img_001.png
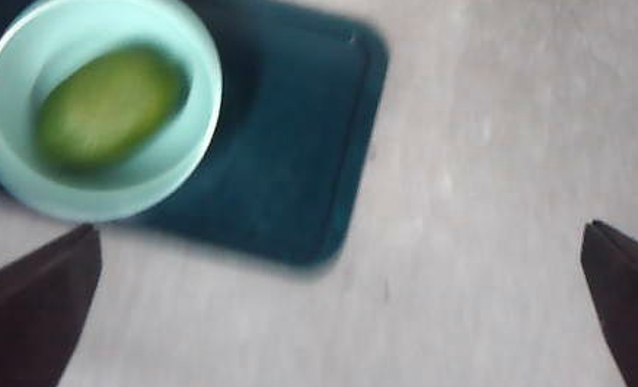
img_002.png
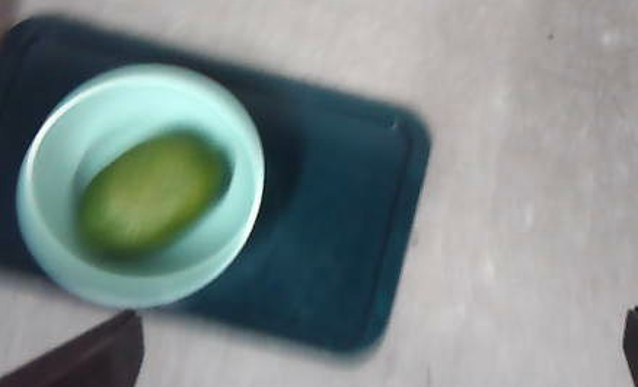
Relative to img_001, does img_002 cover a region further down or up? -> up
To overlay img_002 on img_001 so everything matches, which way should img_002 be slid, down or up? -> up
